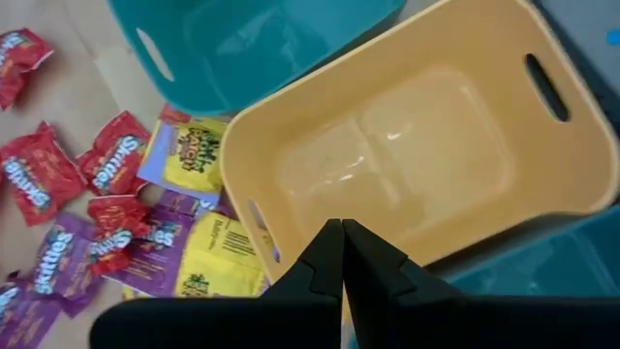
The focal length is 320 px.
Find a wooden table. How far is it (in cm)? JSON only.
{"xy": [92, 92], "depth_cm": 30.2}
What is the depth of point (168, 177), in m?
0.28
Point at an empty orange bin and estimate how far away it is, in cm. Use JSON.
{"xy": [425, 154], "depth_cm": 25.2}
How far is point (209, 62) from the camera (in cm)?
28.3
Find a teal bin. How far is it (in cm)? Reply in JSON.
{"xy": [251, 44], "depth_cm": 27.8}
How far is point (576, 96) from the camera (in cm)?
17.3
